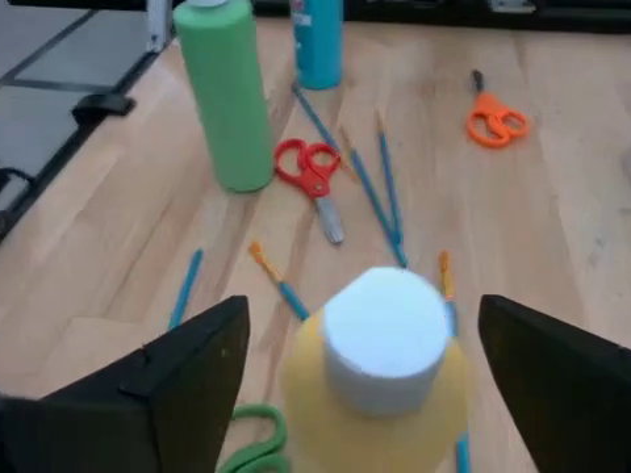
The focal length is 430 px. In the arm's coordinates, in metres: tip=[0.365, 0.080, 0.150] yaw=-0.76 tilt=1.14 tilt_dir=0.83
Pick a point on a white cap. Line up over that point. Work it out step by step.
White cap: at (385, 322)
Going straight down, the gripper lands at: (362, 310)
Error right in the image ~ 0.004 m
Error up in the image ~ -0.014 m
Image right, in the arm's axes = (cos(yaw), sin(yaw)) = (cos(-0.76), sin(-0.76)) = (0.725, -0.689)
Image up, in the arm's axes = (-sin(yaw), cos(yaw)) = (0.689, 0.725)
Move = error right * image right + error up * image up = 0.004 * (0.725, -0.689) + (-0.014) * (0.689, 0.725) = (-0.007, -0.013) m
Target = tip + move = (0.365, 0.080) + (-0.007, -0.013) = (0.358, 0.067) m
Length of the move = sqrt((-0.007)**2 + (-0.013)**2) = 0.015 m
Lined up already (within 0.02 m)? 0.015 < 0.02, so yes
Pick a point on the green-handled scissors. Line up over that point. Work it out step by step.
Green-handled scissors: at (259, 451)
Going straight down, the gripper lands at: (362, 310)
Error right in the image ~ -0.048 m
Error up in the image ~ 0.011 m (measured in the arm's xy plane; from this camera angle, the point appears below the landing spot)
Image right, in the arm's axes = (cos(yaw), sin(yaw)) = (cos(-0.76), sin(-0.76)) = (0.725, -0.689)
Image up, in the arm's axes = (-sin(yaw), cos(yaw)) = (0.689, 0.725)
Move = error right * image right + error up * image up = -0.048 * (0.725, -0.689) + 0.011 * (0.689, 0.725) = (-0.027, 0.041) m
Target = tip + move = (0.365, 0.080) + (-0.027, 0.041) = (0.338, 0.121) m
Length of the move = sqrt((-0.027)**2 + 0.041**2) = 0.049 m
Lined up already (within 0.02 m)? 0.049 >= 0.02, so no
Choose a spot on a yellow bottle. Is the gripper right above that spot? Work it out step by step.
Yellow bottle: at (373, 380)
Going straight down, the gripper lands at: (362, 310)
Error right in the image ~ 0.000 m
Error up in the image ~ -0.025 m
Image right, in the arm's axes = (cos(yaw), sin(yaw)) = (cos(-0.76), sin(-0.76)) = (0.725, -0.689)
Image up, in the arm's axes = (-sin(yaw), cos(yaw)) = (0.689, 0.725)
Move = error right * image right + error up * image up = 0.000 * (0.725, -0.689) + (-0.025) * (0.689, 0.725) = (-0.017, -0.018) m
Target = tip + move = (0.365, 0.080) + (-0.017, -0.018) = (0.348, 0.062) m
Length of the move = sqrt((-0.017)**2 + (-0.018)**2) = 0.025 m
Lined up (within 0.02 m)? 0.025 >= 0.02, so no
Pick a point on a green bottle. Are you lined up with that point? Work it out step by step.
Green bottle: at (212, 21)
Going straight down, the gripper lands at: (362, 310)
Error right in the image ~ -0.076 m
Error up in the image ~ 0.202 m
Image right, in the arm's axes = (cos(yaw), sin(yaw)) = (cos(-0.76), sin(-0.76)) = (0.725, -0.689)
Image up, in the arm's axes = (-sin(yaw), cos(yaw)) = (0.689, 0.725)
Move = error right * image right + error up * image up = -0.076 * (0.725, -0.689) + 0.202 * (0.689, 0.725) = (0.084, 0.199) m
Target = tip + move = (0.365, 0.080) + (0.084, 0.199) = (0.449, 0.279) m
Length of the move = sqrt(0.084**2 + 0.199**2) = 0.216 m
Lined up (within 0.02 m)? 0.216 >= 0.02, so no
